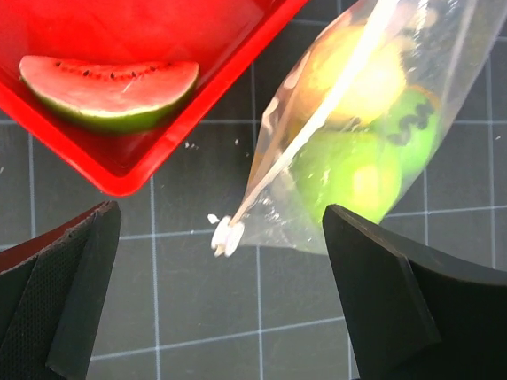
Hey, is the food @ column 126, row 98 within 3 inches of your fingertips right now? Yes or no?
No.
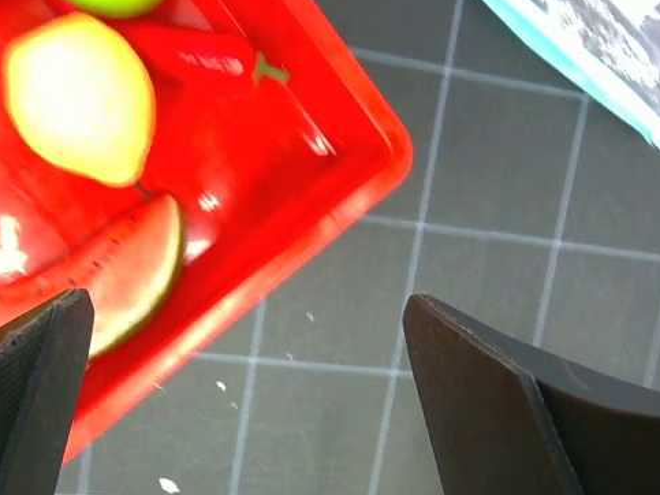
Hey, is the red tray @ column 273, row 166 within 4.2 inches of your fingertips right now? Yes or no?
No.
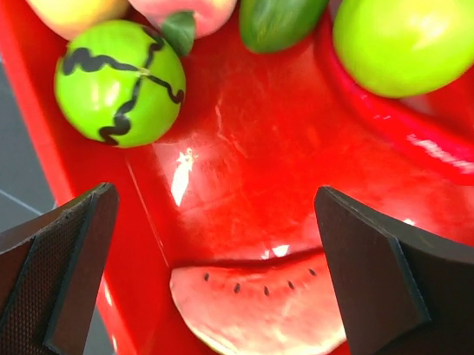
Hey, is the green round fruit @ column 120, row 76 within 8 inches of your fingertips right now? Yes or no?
Yes.
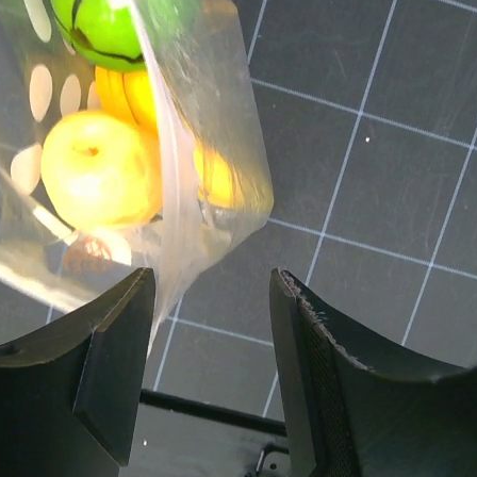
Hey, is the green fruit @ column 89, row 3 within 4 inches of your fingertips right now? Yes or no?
No.
